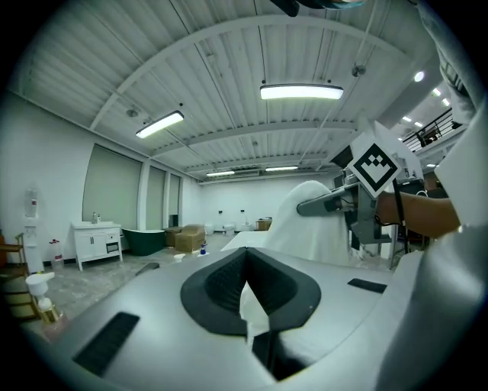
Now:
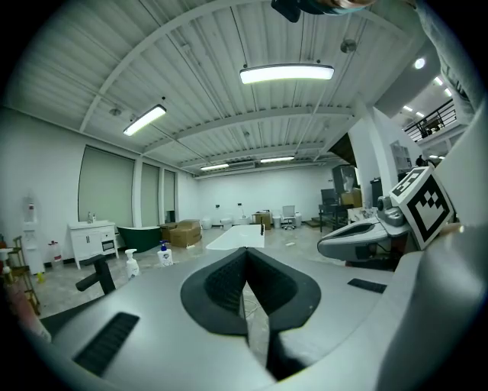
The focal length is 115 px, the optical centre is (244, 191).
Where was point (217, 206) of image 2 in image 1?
[220, 212]
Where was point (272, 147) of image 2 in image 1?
[278, 156]
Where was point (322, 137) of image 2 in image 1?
[326, 149]
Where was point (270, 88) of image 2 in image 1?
[282, 103]
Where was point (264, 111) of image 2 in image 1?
[275, 123]
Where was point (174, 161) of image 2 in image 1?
[180, 166]
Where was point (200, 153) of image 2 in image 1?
[207, 160]
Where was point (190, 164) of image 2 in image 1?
[196, 170]
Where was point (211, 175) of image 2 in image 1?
[215, 181]
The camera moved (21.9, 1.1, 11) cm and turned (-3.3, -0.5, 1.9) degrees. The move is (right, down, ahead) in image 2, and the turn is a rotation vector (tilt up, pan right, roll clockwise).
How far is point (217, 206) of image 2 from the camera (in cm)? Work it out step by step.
In image 1: (220, 212)
Lens distortion: small
Corrected for the turn = (220, 212) rotated by (3.3, 0.5, -1.9) degrees = (222, 206)
Shift in x = 222 - 217 = 5 px, too small to triangulate
Estimated depth ≈ 539.7 cm
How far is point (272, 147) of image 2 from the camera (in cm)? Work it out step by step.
In image 1: (278, 156)
Lens distortion: small
Corrected for the turn = (278, 156) rotated by (3.3, 0.5, -1.9) degrees = (278, 147)
Shift in x = 278 - 272 = 6 px, too small to triangulate
Estimated depth ≈ 367.4 cm
